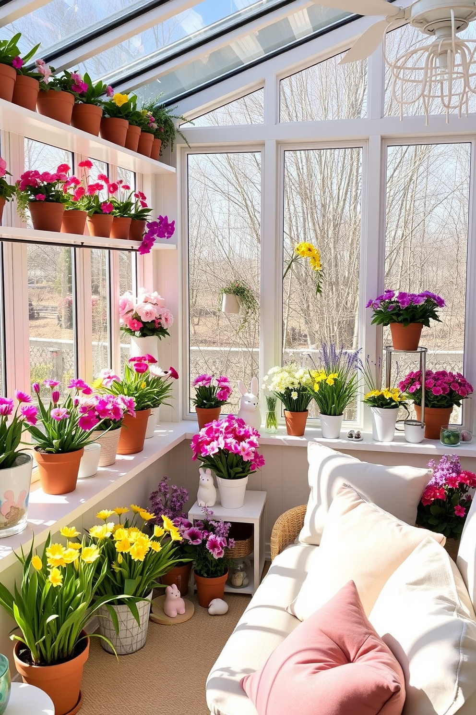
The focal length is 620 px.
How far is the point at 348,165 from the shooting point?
3.57 m

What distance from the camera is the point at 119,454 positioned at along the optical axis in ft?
10.1

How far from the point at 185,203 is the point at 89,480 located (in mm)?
1880

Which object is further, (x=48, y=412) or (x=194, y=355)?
(x=194, y=355)

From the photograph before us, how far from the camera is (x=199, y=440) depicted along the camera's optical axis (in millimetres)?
3111

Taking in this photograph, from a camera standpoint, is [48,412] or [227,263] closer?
[48,412]

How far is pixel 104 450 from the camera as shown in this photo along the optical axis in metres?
2.82

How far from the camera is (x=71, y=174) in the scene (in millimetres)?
3006

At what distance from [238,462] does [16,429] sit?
135 centimetres

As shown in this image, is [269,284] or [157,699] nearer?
[157,699]

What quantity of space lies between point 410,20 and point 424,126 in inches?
68.4

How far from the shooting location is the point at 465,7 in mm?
1614

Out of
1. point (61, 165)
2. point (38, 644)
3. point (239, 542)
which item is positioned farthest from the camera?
point (239, 542)

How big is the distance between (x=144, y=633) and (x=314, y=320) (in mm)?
1943

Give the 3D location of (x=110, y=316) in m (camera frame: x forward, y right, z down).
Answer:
(3.42, -0.71, -0.23)

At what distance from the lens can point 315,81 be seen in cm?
353

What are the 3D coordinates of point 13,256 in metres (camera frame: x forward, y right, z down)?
(2.51, -0.91, -0.41)

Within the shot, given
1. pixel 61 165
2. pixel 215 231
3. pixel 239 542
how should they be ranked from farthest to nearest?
pixel 215 231
pixel 239 542
pixel 61 165

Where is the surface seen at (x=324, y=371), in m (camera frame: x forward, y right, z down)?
(3.53, 0.49, 0.08)

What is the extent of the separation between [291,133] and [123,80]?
3.19 ft

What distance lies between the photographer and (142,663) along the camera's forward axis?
261cm

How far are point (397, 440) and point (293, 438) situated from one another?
0.59 meters

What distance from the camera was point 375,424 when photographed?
3449mm
